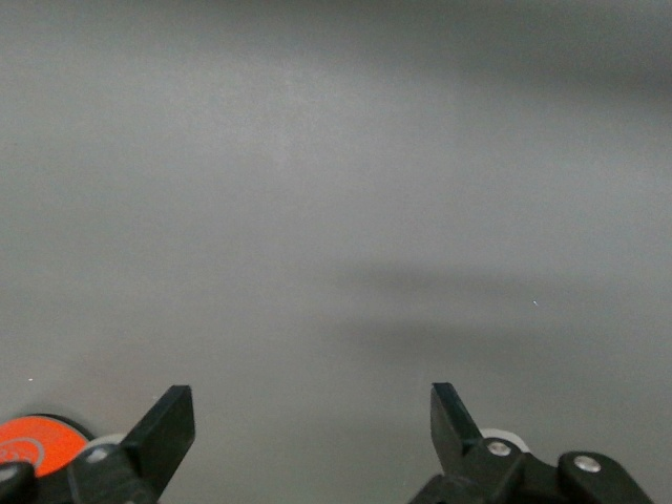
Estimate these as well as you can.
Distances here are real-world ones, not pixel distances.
How far do you reckon the point at 331,265 is from the point at 543,414? Round it. About 36 centimeters, straight-line.
Is the camera more than 100 centimeters away from the point at 487,194? (Y/N) N
In this image, which is closer: the point at 330,24 or the point at 362,436? Should be the point at 330,24.
Estimate depth: the point at 229,301. Round it. Around 56 centimeters.
